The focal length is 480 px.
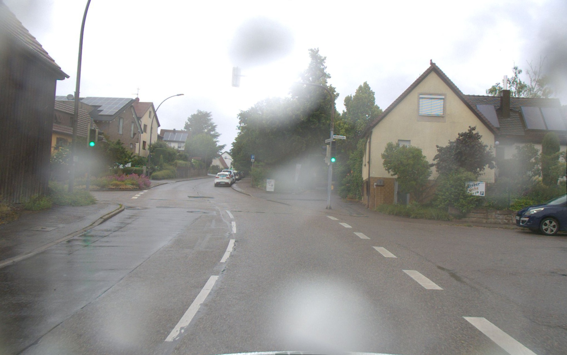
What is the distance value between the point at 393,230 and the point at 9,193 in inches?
476

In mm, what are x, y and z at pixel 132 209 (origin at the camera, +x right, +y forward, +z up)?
(-6034, 18460, -1287)

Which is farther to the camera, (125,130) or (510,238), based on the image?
(125,130)

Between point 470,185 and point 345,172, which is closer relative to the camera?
point 470,185

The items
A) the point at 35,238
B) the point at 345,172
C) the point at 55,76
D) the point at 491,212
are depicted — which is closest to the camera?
the point at 35,238

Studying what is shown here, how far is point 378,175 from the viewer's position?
26758mm

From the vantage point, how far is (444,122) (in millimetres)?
26701

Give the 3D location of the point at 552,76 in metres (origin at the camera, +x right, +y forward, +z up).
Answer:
(36.26, 65.47, 12.81)

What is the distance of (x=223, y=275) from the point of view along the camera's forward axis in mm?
7474

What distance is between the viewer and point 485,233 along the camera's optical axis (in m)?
16.1

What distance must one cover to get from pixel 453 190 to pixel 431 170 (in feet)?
16.5

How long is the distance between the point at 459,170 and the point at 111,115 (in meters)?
53.2

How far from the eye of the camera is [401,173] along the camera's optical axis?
76.5 ft

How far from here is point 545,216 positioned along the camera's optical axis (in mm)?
17616

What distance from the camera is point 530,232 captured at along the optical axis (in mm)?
17546

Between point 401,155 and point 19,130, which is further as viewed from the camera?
point 401,155

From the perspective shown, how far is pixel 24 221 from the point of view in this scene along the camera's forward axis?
12595 mm

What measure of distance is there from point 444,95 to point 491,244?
1566 centimetres

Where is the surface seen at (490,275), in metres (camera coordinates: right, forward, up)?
(3.43, 8.07, -1.62)

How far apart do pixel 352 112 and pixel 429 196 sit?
3607 cm

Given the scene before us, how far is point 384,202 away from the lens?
26616mm

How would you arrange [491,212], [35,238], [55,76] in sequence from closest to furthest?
[35,238]
[55,76]
[491,212]

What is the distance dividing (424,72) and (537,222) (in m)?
11.8
